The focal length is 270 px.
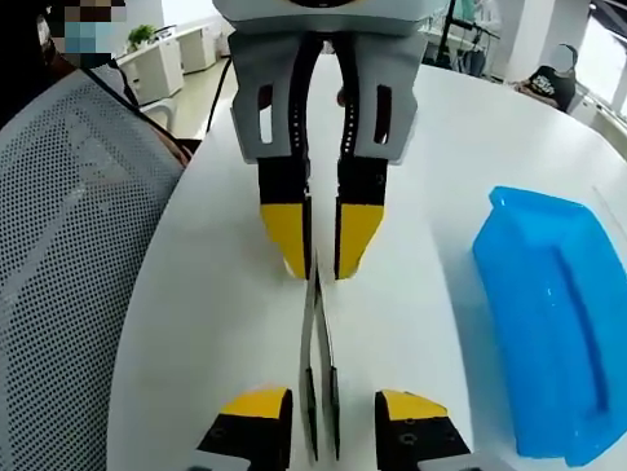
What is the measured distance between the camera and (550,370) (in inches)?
3.15

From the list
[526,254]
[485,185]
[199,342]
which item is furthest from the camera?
[485,185]

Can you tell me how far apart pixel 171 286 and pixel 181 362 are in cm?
5.4

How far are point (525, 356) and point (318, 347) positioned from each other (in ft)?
0.376

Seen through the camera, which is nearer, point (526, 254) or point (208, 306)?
point (526, 254)

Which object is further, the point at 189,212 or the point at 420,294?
the point at 189,212

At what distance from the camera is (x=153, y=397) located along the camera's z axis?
0.114 m

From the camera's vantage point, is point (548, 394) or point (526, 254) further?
point (526, 254)

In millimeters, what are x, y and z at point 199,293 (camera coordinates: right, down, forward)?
(-72, 34, 159)

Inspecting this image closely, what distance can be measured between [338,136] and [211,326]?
22.1 centimetres

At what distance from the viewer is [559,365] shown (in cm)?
7.5

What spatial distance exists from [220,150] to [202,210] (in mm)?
91

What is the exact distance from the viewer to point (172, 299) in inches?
6.14

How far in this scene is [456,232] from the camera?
7.39 inches

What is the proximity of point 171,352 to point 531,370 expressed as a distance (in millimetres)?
199

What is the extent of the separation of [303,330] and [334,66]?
529 mm

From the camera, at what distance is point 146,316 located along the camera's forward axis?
14.8 centimetres

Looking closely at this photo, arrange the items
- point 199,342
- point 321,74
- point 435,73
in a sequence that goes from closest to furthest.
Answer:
point 199,342 < point 321,74 < point 435,73

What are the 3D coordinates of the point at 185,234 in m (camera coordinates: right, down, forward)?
(-0.097, -0.003, 0.191)

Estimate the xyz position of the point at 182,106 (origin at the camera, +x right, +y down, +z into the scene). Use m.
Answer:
(-1.321, -1.321, 2.321)

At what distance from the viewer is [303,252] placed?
0.138 m

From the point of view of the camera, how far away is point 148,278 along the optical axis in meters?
0.166

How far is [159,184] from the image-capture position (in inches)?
8.91
